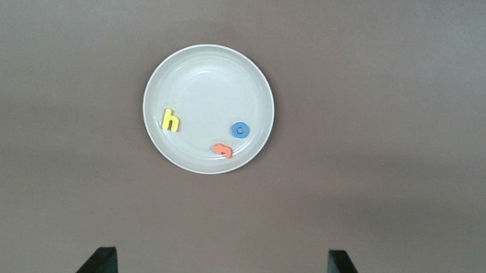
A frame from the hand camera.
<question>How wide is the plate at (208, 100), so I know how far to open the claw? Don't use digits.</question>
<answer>eight inches</answer>
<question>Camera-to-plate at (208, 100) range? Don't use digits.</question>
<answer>twenty-two inches</answer>
